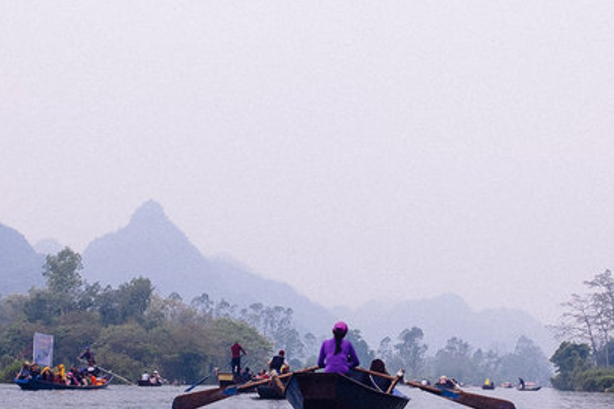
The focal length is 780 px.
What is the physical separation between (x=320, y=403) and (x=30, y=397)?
1809 cm

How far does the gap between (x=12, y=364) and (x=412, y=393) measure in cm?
2919

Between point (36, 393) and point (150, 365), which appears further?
point (150, 365)

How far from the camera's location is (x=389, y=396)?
47.7 feet

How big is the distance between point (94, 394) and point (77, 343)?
47.2 metres

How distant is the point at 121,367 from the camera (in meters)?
70.5

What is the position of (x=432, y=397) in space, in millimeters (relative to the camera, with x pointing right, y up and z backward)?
(7035, -10855, -43377)

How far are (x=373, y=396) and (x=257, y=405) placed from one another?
38.9 feet

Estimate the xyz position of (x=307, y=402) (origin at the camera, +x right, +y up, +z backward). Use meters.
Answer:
(0.00, -3.47, -13.54)

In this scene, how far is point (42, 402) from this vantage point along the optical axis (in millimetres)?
24810

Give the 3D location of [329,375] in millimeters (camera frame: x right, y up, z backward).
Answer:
(382, -2881, -13056)

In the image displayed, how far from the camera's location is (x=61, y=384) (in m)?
36.4

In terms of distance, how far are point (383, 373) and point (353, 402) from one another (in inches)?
84.5

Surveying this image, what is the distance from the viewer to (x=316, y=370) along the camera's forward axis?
1468 centimetres

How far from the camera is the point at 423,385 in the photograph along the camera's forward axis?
46.7ft

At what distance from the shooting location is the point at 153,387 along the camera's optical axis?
5635 centimetres

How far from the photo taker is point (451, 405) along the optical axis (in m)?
30.4

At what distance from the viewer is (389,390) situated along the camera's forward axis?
15290mm

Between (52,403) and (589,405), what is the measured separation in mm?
23029
